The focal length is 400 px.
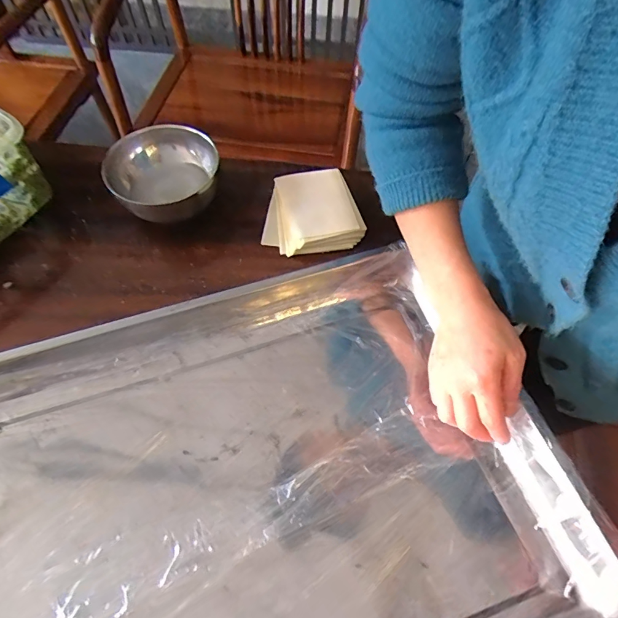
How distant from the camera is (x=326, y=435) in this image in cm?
39.0

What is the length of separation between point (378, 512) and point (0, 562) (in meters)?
0.321

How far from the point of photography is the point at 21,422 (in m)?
0.392

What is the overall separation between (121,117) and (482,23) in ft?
3.769

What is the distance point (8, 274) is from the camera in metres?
0.494

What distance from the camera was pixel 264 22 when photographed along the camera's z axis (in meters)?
1.256

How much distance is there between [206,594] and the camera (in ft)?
1.059

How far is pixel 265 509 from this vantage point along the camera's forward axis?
0.356m

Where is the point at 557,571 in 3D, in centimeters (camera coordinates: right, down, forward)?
(20.6, 21.8, 33.0)

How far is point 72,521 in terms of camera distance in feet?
1.146

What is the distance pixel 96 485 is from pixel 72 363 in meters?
0.120

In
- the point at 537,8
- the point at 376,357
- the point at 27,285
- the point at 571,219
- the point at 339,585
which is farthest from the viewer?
the point at 27,285

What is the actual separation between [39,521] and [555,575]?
44.1 cm

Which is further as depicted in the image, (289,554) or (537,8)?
(289,554)

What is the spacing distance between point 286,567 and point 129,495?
155mm

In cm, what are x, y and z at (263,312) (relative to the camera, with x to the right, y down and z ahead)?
(-5.0, 0.4, 43.7)

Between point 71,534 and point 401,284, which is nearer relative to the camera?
point 71,534

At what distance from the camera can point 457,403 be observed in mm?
354

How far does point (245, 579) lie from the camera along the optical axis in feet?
1.080

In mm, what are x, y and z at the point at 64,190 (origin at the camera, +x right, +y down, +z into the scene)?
(-335, -162, 546)

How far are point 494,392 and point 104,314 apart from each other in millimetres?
408

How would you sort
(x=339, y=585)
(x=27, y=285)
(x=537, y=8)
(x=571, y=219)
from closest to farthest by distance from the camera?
(x=537, y=8) → (x=571, y=219) → (x=339, y=585) → (x=27, y=285)

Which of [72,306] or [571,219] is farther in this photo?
[72,306]
